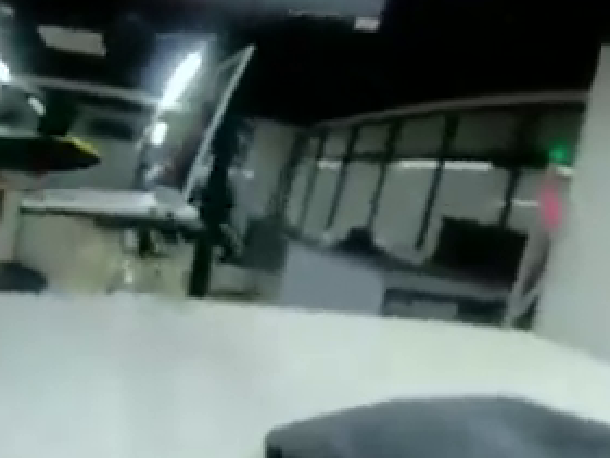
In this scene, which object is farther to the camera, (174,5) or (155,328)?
(174,5)

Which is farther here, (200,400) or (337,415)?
(200,400)

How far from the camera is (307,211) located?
6264 mm

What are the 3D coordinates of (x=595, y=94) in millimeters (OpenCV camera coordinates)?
(1751, -968, 2460)

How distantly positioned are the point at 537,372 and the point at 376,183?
16.312 ft

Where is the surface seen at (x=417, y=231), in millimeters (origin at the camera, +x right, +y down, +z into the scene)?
(1170, 18, 4712)

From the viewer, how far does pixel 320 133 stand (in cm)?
624.7

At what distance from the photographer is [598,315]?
7.104ft

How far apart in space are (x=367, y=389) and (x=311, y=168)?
5.894m

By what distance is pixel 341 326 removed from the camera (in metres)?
0.716

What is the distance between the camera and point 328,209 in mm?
6232

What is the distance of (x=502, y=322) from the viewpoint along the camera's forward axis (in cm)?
263.4

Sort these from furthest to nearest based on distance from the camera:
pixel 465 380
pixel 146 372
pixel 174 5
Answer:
pixel 174 5 → pixel 465 380 → pixel 146 372

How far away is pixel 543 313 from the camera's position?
8.080 feet

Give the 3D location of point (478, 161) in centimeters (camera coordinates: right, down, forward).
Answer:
(161.1, -68.3, 417.4)

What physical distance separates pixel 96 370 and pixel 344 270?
6.948 ft

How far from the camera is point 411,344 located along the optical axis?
676 millimetres

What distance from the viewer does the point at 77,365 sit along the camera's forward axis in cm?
37.0

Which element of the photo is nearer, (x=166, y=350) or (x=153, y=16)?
(x=166, y=350)

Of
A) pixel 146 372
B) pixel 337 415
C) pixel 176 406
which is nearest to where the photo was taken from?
pixel 337 415

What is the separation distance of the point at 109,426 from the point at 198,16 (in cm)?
67.3

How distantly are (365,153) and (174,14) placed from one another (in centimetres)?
517.4

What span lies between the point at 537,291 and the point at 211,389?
260.8cm
